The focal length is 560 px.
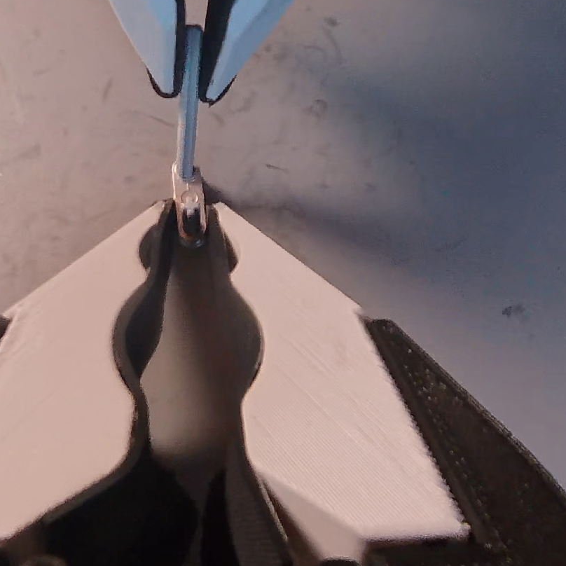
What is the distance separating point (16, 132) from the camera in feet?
0.488

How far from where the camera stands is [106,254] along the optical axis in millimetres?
108

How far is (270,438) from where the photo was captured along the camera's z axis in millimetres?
76

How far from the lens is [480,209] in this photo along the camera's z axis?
0.169 m

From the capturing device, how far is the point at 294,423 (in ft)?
0.260

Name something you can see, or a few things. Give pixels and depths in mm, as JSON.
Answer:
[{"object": "thin rod", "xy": [188, 122], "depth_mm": 134}, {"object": "small connector", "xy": [189, 206], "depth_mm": 146}, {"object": "counter", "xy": [473, 34], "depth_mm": 183}]
